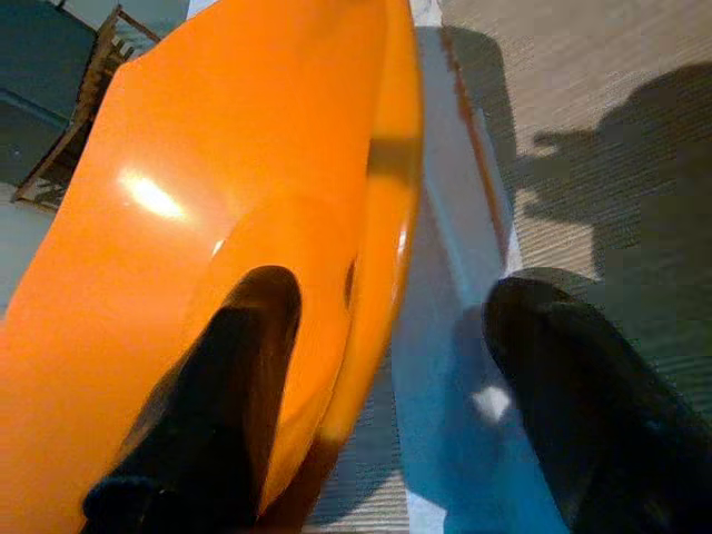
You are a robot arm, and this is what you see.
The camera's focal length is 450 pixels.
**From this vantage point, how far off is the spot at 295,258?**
Somewhere near 17 cm.

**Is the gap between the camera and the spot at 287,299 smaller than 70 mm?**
No

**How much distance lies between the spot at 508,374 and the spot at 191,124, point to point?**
It's about 17 cm.

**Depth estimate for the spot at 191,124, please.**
The spot at 191,124 sits about 19 cm away.

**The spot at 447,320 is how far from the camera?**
Roughly 12 cm from the viewpoint.

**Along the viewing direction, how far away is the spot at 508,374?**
Roughly 9 cm.

